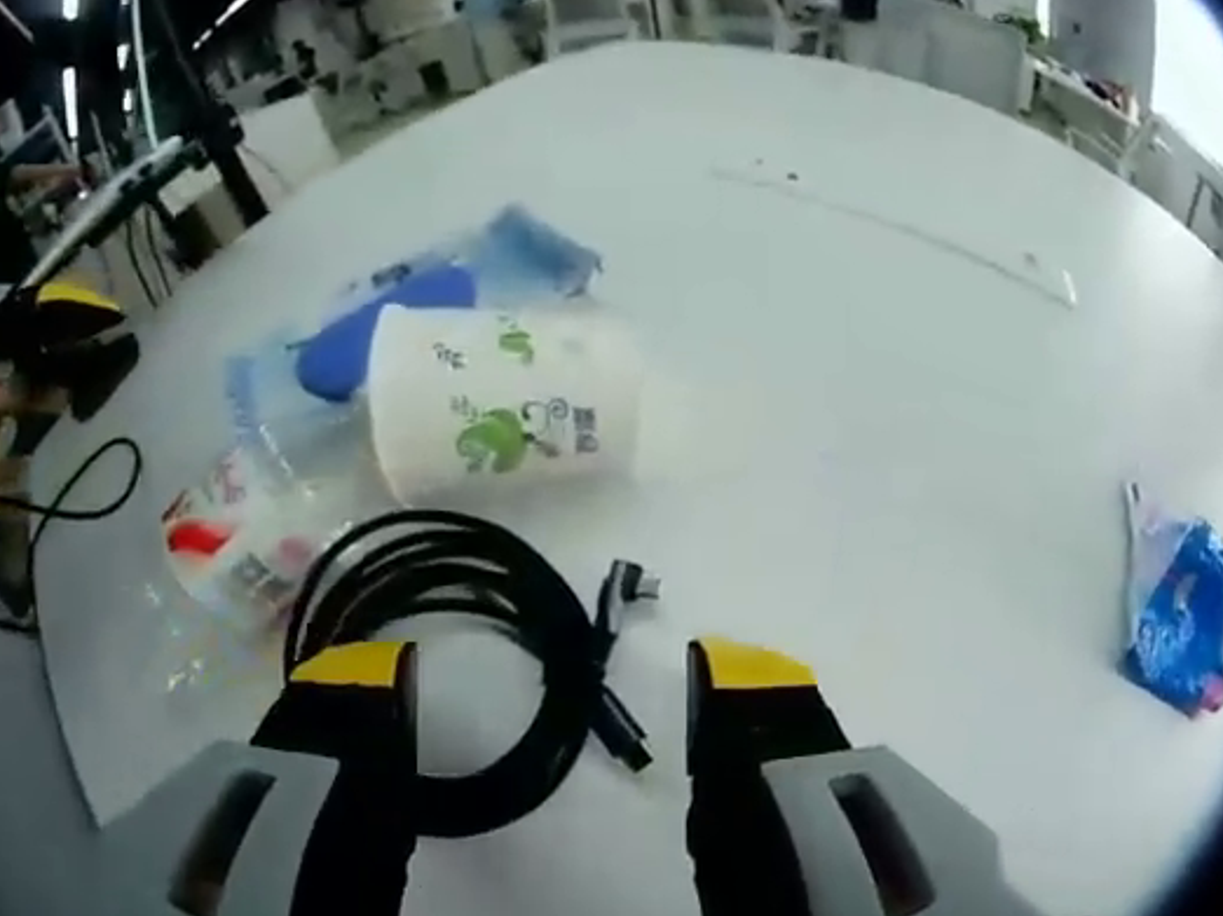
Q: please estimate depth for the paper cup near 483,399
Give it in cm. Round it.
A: 15 centimetres
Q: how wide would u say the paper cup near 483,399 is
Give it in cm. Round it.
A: 6 centimetres
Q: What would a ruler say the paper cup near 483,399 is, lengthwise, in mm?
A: 82 millimetres
